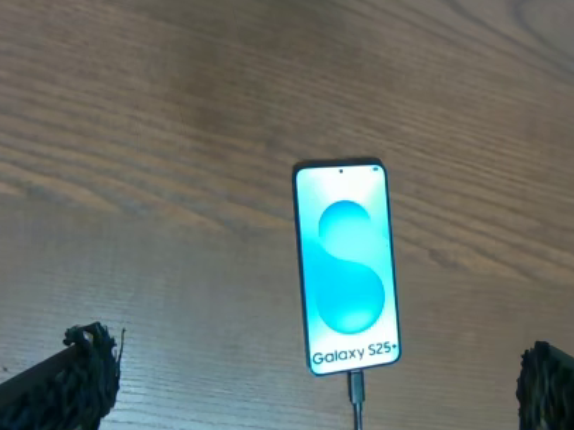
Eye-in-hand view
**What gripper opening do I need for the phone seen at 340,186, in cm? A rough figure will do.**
8 cm

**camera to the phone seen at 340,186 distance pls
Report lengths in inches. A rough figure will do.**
14 in

